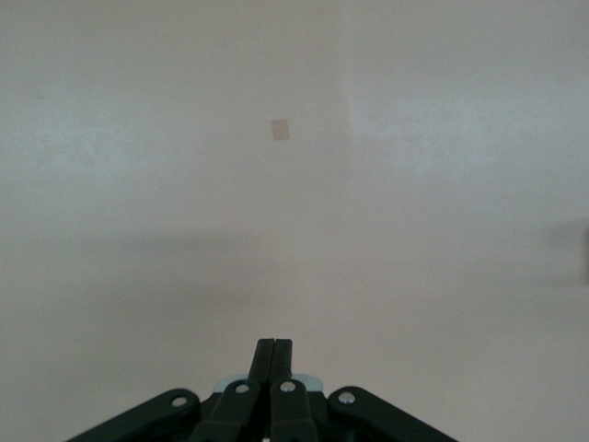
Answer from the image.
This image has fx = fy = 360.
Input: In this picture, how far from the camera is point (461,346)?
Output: 22.0 in.
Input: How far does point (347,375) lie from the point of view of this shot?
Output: 22.5 in.
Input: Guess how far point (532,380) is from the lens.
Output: 22.0 in.
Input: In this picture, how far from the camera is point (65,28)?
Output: 20.6 in.
